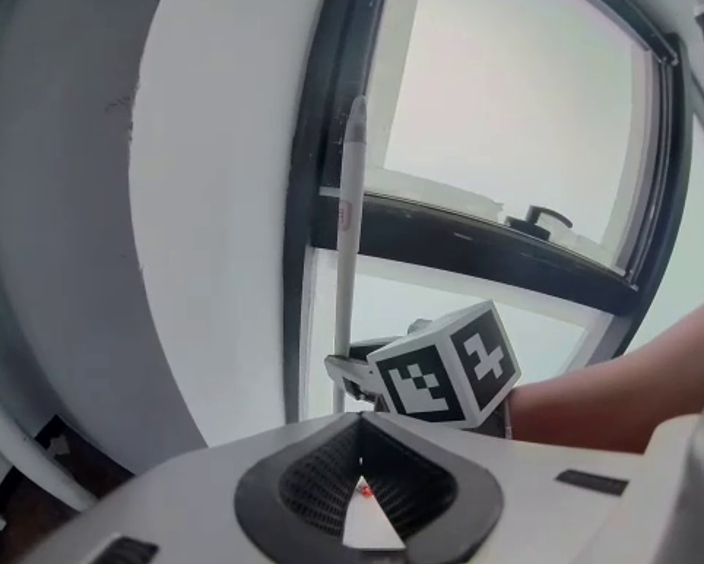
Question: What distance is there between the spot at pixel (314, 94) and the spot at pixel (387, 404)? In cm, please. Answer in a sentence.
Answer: The distance from the spot at pixel (314, 94) to the spot at pixel (387, 404) is 38.3 cm.

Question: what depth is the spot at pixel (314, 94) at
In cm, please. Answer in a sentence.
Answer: The distance from the camera to the spot at pixel (314, 94) is 26.3 cm.

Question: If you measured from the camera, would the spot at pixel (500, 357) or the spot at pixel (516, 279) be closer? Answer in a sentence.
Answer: The nearer to the camera, of the spot at pixel (500, 357) and the spot at pixel (516, 279), is the spot at pixel (500, 357).

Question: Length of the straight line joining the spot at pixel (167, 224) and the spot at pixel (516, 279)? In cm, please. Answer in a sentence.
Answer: From the spot at pixel (167, 224) to the spot at pixel (516, 279) it is 52.9 cm.

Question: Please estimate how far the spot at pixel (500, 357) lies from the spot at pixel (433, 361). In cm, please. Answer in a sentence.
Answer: The vector from the spot at pixel (500, 357) to the spot at pixel (433, 361) has a length of 5.0 cm.

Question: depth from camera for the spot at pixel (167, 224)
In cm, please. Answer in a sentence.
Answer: The spot at pixel (167, 224) has a depth from the camera of 11.1 cm.

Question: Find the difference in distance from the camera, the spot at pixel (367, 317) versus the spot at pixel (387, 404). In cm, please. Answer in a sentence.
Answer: The depth gap between the spot at pixel (387, 404) and the farther spot at pixel (367, 317) is 36.4 cm.

